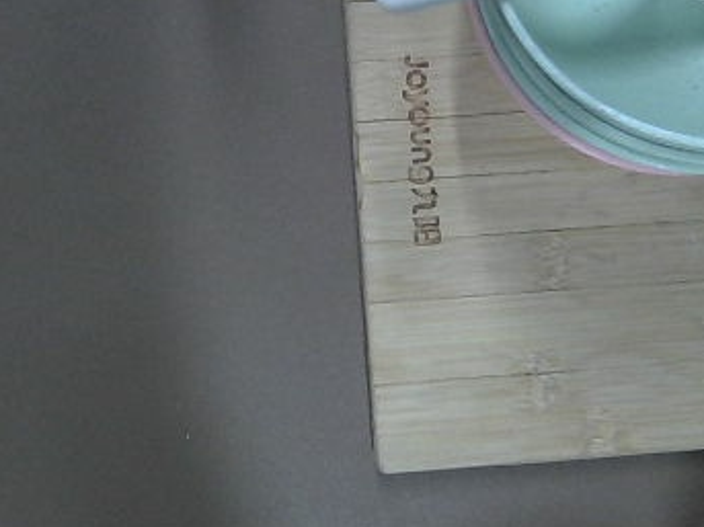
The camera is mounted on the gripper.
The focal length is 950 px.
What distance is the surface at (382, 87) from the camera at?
34.8 centimeters

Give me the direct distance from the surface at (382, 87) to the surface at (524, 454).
14.7 centimeters

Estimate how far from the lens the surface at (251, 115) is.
35.7 centimeters

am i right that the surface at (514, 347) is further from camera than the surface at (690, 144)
yep

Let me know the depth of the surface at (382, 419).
36.0 centimeters

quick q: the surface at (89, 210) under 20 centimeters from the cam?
nope

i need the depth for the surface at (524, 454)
36.4 centimeters

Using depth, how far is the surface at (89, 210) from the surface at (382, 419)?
13.6 centimeters

